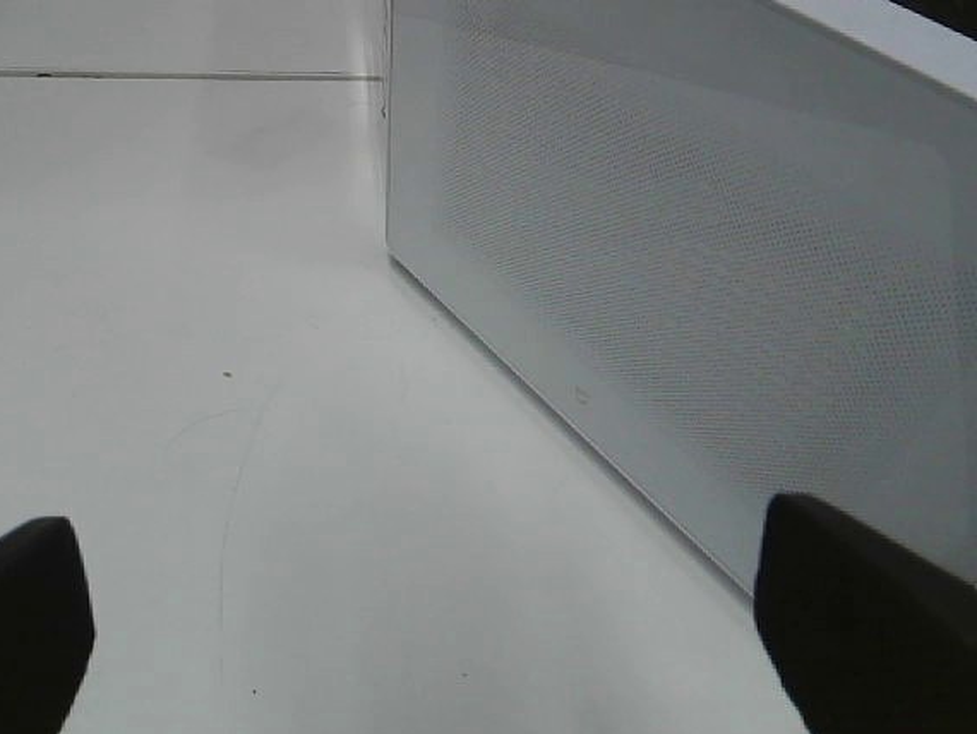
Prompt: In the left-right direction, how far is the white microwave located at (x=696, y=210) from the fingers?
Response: Laterally, the white microwave located at (x=696, y=210) lies away from the gripper tips by 4.2 in to the right.

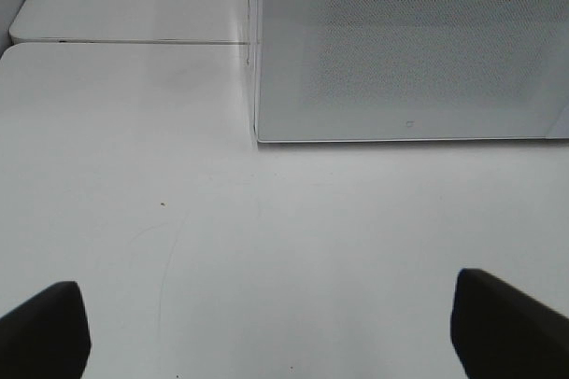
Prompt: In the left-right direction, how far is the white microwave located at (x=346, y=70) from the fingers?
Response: Laterally, the white microwave located at (x=346, y=70) lies away from the gripper tips by 3.2 in to the right.

